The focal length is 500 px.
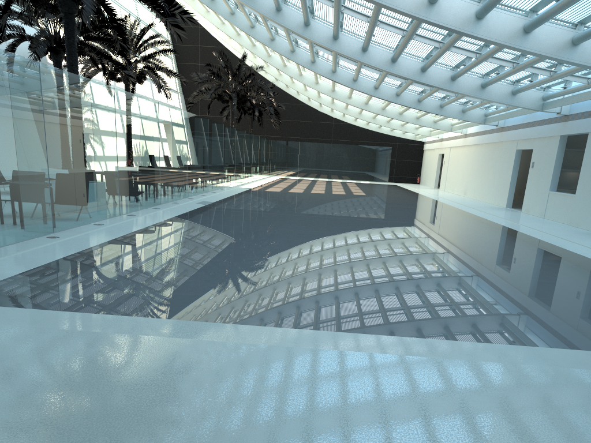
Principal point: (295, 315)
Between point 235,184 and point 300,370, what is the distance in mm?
22751

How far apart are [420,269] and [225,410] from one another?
17.4ft

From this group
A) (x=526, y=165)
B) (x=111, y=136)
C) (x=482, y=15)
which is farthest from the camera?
(x=526, y=165)

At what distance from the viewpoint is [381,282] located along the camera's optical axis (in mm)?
6618

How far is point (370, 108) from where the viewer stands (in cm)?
2708

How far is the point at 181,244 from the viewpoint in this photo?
846cm

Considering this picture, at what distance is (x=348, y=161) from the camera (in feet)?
127

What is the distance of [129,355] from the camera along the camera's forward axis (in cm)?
371

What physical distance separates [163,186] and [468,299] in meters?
10.4

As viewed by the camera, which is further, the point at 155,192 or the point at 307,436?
the point at 155,192

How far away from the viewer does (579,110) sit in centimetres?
1488

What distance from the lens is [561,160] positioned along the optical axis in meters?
16.3

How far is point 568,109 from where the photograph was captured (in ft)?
50.8

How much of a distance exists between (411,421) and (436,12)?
374 inches

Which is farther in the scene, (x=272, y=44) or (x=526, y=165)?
(x=526, y=165)

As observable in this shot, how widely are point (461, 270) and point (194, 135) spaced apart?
1217cm

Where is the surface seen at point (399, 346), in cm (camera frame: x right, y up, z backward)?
(89, -27, -431)

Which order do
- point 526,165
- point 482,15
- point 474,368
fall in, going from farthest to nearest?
point 526,165 > point 482,15 > point 474,368

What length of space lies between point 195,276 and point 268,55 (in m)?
24.2

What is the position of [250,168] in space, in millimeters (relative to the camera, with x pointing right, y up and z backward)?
(-2637, 8557, -29287)

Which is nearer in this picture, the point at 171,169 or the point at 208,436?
the point at 208,436

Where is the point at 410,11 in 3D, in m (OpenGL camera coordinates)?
(2.21, 5.86, -9.71)

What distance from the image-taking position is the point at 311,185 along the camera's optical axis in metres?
29.7
